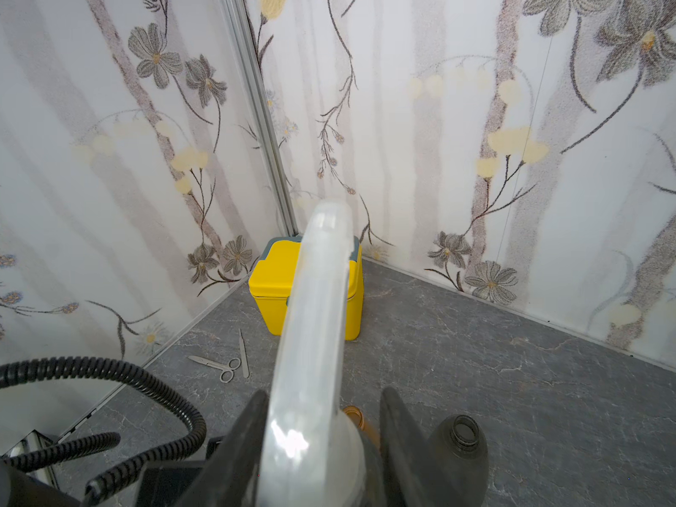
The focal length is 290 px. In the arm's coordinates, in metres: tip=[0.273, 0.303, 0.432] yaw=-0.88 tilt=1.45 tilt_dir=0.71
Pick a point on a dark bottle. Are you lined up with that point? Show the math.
Dark bottle: at (456, 440)
Going straight down, the gripper lands at: (321, 409)
Gap right in the image ≈ 0.103 m
Gap up in the image ≈ 0.101 m, after correcting for the viewing angle (in raw pixels, the point is below the landing spot)
Image right, in the arm's axes = (cos(yaw), sin(yaw)) = (cos(-0.88), sin(-0.88)) = (0.637, -0.771)
Image up, in the arm's axes = (-sin(yaw), cos(yaw)) = (0.771, 0.637)
Move = gap right · image right + gap up · image up = 0.103 · (0.637, -0.771) + 0.101 · (0.771, 0.637) = (0.143, -0.015) m
New position = tip + move = (0.273, 0.303) + (0.143, -0.015) = (0.416, 0.288) m
Length of the move = √(0.143² + (-0.015)²) = 0.144 m
Lined up (within 0.02 m)? 0.144 ≥ 0.02, so no
